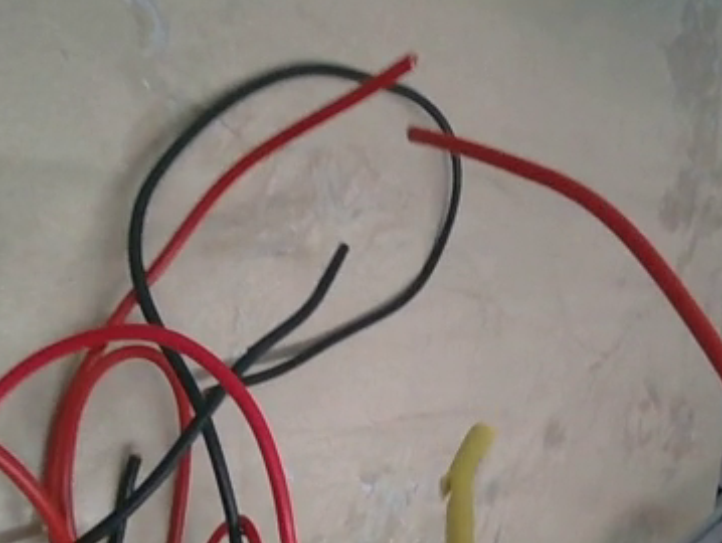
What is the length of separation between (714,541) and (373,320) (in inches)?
20.88

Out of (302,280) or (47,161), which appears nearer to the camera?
(47,161)

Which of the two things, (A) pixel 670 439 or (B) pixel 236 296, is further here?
(A) pixel 670 439

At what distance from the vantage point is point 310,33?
0.224 m

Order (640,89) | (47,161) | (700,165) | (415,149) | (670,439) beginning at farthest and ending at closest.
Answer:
(670,439) > (700,165) > (640,89) > (415,149) > (47,161)

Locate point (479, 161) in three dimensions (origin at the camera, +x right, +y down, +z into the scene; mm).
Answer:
(44, -40, 290)

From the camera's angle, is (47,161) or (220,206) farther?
(220,206)

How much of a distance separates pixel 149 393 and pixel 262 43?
0.095 metres

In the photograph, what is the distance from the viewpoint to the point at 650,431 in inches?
19.01

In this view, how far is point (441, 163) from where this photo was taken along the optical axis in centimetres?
27.7

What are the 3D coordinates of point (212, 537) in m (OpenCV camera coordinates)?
(-0.042, 0.075, 0.218)

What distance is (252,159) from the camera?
0.681ft

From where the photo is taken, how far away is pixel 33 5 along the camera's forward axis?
0.544 feet

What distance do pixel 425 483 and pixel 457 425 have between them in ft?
0.088

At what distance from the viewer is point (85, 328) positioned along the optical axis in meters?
0.183

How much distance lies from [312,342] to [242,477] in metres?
0.045

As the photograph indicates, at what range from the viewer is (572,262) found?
1.199 feet

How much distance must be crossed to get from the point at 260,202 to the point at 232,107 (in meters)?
0.026

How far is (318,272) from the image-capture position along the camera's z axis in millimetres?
238

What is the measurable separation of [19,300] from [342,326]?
10.4 cm

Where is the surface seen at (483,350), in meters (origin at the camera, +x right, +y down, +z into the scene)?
(0.050, 0.032, 0.315)

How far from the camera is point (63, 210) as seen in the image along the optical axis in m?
0.176

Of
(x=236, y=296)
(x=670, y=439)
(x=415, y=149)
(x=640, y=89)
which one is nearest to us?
(x=236, y=296)
